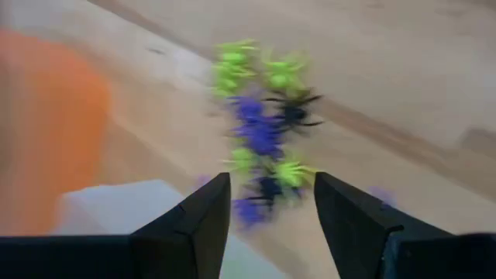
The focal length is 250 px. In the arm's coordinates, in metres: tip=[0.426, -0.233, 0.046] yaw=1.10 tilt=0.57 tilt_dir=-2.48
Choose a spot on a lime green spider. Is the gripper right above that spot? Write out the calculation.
Lime green spider: at (233, 55)
Going straight down, the gripper lands at: (309, 162)
Error right in the image ≈ -0.049 m
Error up in the image ≈ 0.066 m
Image right, in the arm's axes = (cos(yaw), sin(yaw)) = (cos(1.10), sin(1.10)) = (0.454, 0.891)
Image up, in the arm's axes = (-sin(yaw), cos(yaw)) = (-0.891, 0.454)
Move = error right · image right + error up · image up = -0.049 · (0.454, 0.891) + 0.066 · (-0.891, 0.454) = (-0.081, -0.014) m
Goal = tip + move = (0.426, -0.233) + (-0.081, -0.014) = (0.345, -0.247) m
Length of the move = √((-0.081)² + (-0.014)²) = 0.082 m
Lined up (within 0.02 m)? 0.082 ≥ 0.02, so no
